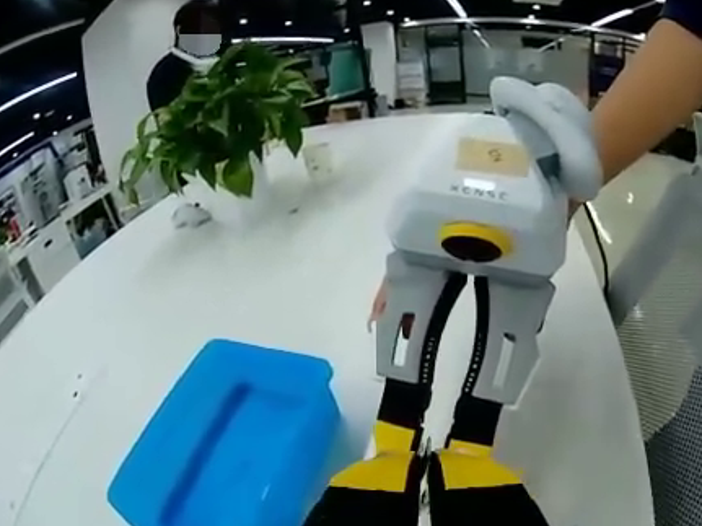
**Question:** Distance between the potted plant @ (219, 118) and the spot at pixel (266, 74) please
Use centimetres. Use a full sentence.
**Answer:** The actual distance between the potted plant @ (219, 118) and the spot at pixel (266, 74) is close to 14.2 centimetres.

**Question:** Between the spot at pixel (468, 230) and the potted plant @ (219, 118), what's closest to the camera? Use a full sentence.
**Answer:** Between the spot at pixel (468, 230) and the potted plant @ (219, 118), the lens is nearest to the spot at pixel (468, 230).

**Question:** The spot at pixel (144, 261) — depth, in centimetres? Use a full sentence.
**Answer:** Measured from the camera, the spot at pixel (144, 261) is 63.3 centimetres away.

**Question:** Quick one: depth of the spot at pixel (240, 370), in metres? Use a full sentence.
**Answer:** Looking through the camera, the spot at pixel (240, 370) is about 0.281 metres away.

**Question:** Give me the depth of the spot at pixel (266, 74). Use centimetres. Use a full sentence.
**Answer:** Along the camera's viewing axis, the spot at pixel (266, 74) is 55.2 centimetres out.

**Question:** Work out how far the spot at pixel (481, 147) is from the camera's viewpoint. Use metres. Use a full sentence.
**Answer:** The spot at pixel (481, 147) lies at roughly 0.111 metres from the camera.

